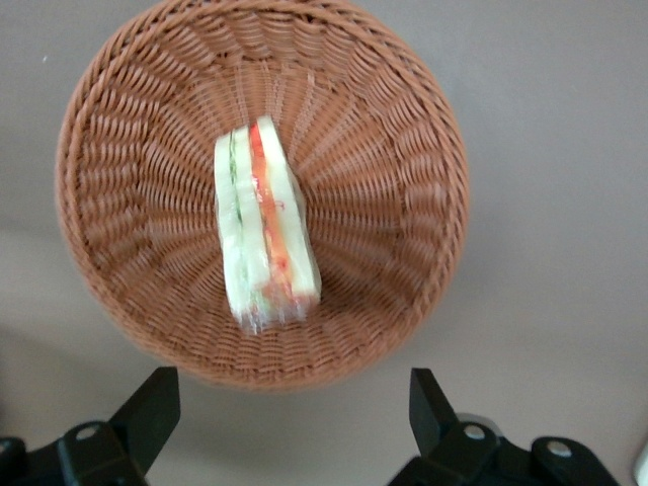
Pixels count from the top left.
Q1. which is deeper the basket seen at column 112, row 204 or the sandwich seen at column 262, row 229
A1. the basket

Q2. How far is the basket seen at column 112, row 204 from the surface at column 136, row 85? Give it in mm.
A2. approx. 92 mm

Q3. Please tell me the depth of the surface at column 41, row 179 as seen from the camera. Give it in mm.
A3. approx. 334 mm

